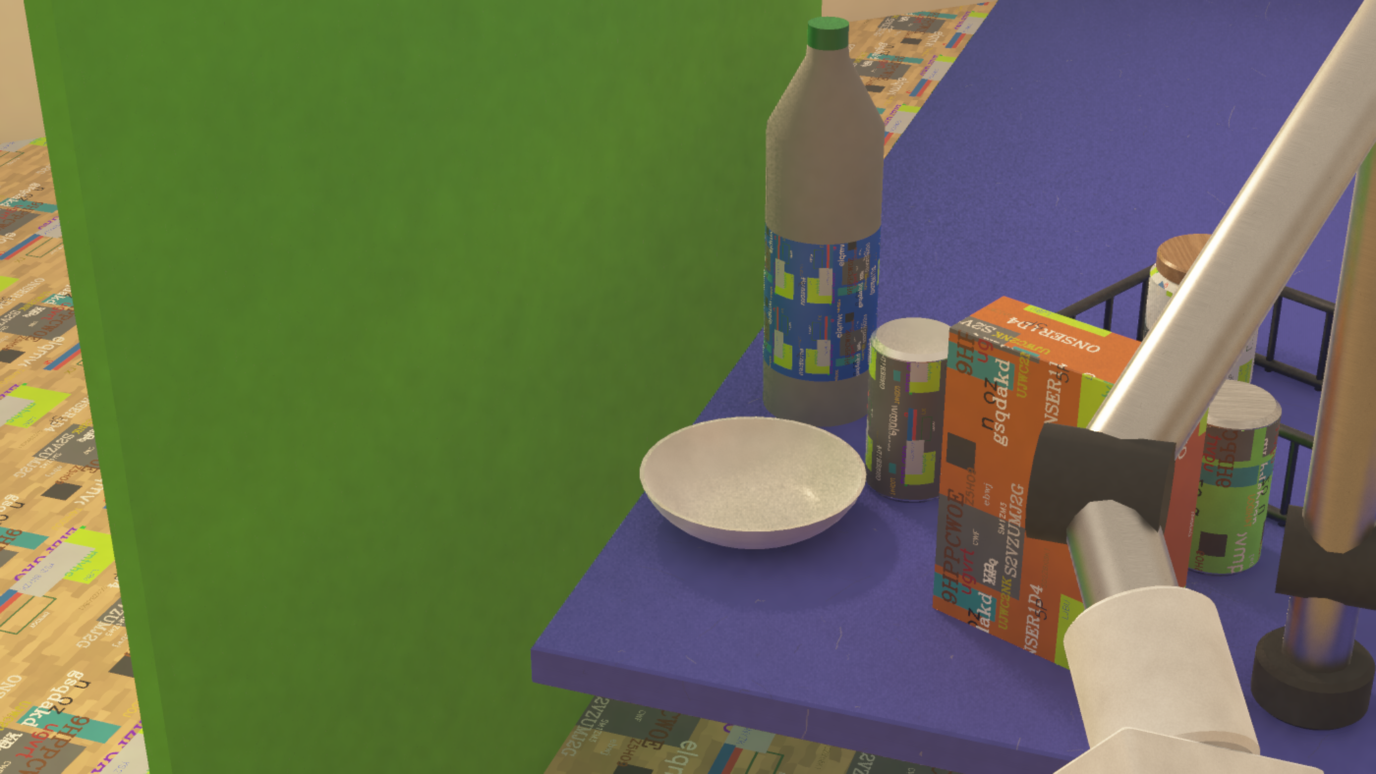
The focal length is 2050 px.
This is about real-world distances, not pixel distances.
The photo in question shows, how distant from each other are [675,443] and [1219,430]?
391 millimetres

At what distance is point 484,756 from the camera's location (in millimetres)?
2079

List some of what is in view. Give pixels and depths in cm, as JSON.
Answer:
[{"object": "can", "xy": [906, 409], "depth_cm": 145.2}, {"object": "bottle", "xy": [822, 236], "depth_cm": 151.7}]

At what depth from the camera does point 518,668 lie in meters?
2.133

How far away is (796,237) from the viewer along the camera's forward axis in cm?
152.3

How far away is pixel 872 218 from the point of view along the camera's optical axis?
5.015 feet

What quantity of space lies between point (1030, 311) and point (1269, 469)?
0.715 ft

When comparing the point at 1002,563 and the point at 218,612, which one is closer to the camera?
the point at 1002,563

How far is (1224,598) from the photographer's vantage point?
1.381 metres

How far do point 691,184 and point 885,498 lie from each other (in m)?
0.997

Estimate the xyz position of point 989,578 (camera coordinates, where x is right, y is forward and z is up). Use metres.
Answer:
(0.195, 1.327, -0.124)

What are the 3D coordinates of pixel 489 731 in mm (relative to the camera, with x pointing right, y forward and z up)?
(-201, 2084, -350)

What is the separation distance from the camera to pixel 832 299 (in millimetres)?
1541

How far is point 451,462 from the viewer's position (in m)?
1.887

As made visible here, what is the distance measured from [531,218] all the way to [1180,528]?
884 mm

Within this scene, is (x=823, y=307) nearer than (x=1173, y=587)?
No

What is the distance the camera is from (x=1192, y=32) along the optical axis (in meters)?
2.431

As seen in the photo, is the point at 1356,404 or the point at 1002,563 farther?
the point at 1002,563
